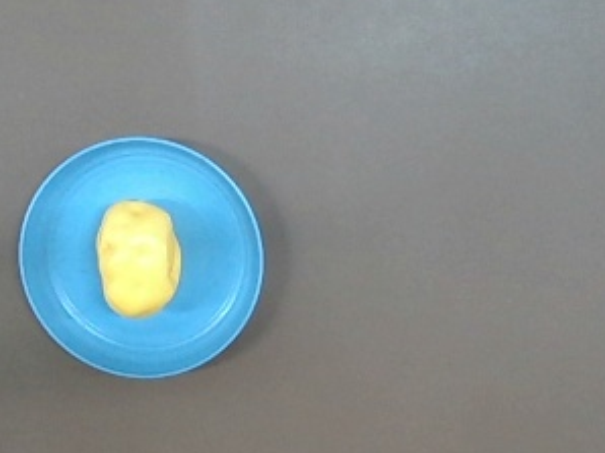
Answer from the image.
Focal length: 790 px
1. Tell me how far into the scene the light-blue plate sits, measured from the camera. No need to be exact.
633mm
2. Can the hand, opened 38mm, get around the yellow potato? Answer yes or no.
no
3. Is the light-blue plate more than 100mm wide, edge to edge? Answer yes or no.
yes
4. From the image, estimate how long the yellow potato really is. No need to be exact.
90mm
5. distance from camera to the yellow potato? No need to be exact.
599mm
